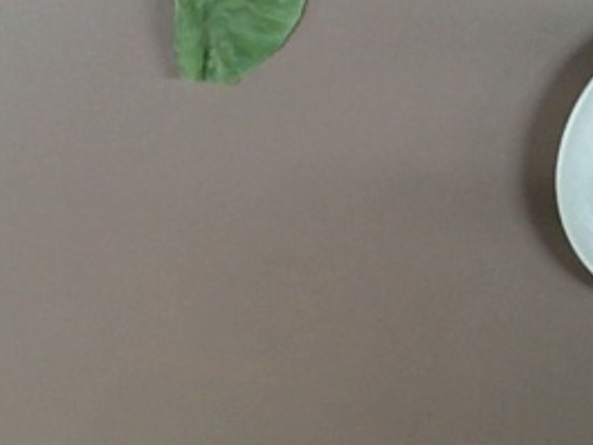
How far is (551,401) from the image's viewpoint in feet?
2.048

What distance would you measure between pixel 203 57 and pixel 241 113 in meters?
0.045

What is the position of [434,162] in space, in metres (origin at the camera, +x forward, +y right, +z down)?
(0.561, 0.087, -0.039)

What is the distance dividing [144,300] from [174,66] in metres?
0.163

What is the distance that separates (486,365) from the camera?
2.013 ft

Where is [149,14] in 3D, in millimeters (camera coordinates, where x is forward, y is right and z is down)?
(525, -91, -128)

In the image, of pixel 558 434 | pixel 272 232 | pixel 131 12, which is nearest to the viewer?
pixel 131 12

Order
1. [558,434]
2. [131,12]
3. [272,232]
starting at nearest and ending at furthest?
[131,12], [272,232], [558,434]

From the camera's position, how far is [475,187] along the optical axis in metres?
0.568

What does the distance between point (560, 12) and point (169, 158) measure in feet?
0.841

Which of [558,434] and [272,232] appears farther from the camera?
[558,434]

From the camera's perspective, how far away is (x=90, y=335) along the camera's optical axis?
602 millimetres

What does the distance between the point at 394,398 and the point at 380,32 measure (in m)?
0.255

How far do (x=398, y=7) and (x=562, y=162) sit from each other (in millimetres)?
136

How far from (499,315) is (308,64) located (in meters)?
0.214

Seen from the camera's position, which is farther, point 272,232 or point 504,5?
point 272,232

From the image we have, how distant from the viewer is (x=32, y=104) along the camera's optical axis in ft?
1.783

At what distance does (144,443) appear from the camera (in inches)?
24.92

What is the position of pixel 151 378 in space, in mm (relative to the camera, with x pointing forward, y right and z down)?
(614, -103, 109)

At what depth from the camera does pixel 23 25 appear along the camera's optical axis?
526 mm

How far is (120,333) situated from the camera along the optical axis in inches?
23.67

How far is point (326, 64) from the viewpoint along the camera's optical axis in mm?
538
